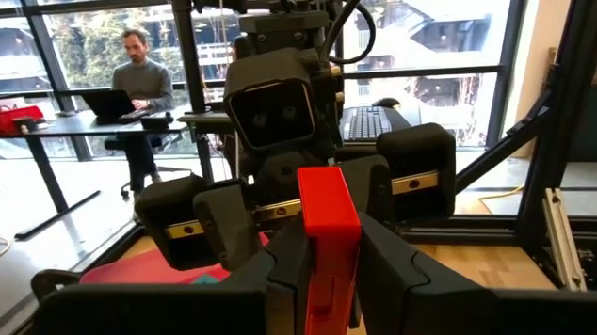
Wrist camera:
I'm trying to tell which is farther from the camera, pixel x=378, y=231 or pixel x=241, y=128.
Pixel x=241, y=128 is more distant.
Using depth, how far is the red block near x=325, y=267 from pixel x=395, y=296 (feet)?
About 0.1 ft, straight-line.
i need the depth for the red block near x=325, y=267
Report lengths in feet.
I'd estimate 0.3 ft.
From the camera, how far is pixel x=382, y=12 (feet)?
Approximately 9.9 ft.
Now find how far pixel x=123, y=144 is from pixel x=241, y=128. Report lengths in feet.
Best guess: 8.5 ft.
Compute the depth of pixel x=35, y=168 in camera coordinates. Report lengths in feet.
Approximately 11.5 ft.
dist pixel x=378, y=231 to pixel x=118, y=203 (feet)?
Roughly 10.0 ft.
How far away does pixel x=395, y=296 sit from the point where this was shot (feet)?
That's 0.2 ft.
